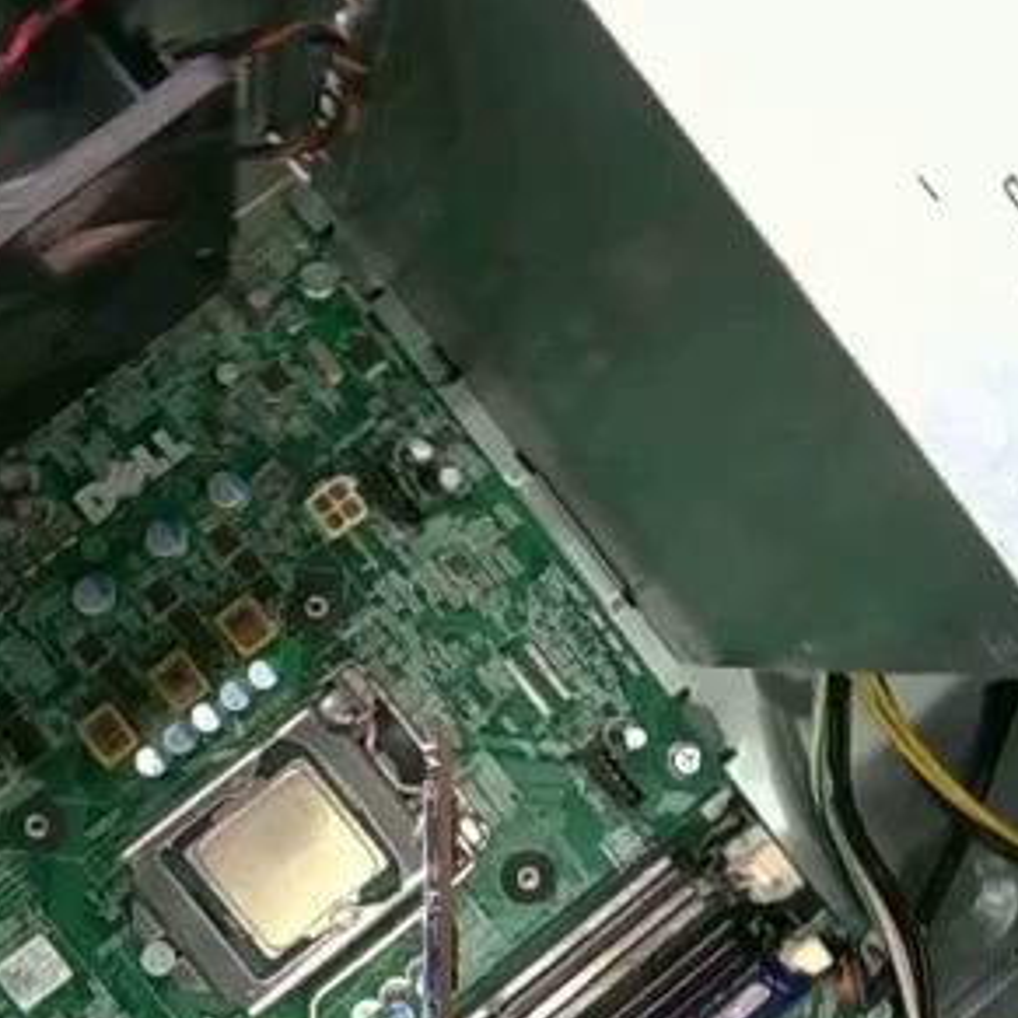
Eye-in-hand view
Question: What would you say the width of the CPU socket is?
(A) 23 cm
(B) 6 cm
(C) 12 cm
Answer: B

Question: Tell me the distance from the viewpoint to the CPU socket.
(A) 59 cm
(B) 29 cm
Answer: B

